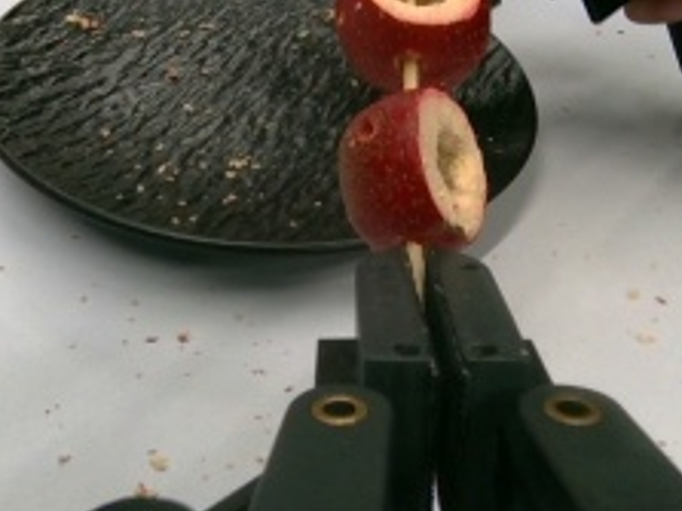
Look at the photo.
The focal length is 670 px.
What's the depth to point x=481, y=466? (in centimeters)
8 centimeters

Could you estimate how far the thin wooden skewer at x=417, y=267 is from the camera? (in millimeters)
99 millimeters

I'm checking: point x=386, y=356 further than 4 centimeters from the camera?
Yes

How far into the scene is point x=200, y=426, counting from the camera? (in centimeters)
17 centimeters

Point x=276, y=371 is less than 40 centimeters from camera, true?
Yes

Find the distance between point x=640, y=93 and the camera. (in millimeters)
322 millimeters

